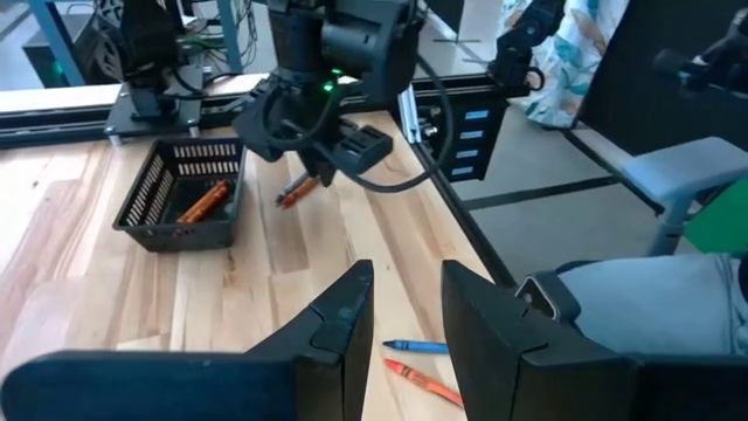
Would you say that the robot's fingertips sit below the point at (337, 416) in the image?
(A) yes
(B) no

B

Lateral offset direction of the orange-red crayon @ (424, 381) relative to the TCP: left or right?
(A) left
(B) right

B

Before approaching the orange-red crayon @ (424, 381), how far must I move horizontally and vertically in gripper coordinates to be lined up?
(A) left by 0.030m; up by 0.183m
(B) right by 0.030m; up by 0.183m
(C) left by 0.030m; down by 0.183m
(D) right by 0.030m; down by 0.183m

D

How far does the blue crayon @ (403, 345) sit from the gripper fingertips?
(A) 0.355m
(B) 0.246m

B

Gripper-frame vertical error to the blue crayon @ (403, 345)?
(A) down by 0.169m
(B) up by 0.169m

A

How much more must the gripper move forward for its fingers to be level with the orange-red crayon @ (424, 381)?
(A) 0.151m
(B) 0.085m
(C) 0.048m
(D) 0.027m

A

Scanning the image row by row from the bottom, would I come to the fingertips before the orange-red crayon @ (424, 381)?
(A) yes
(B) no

B

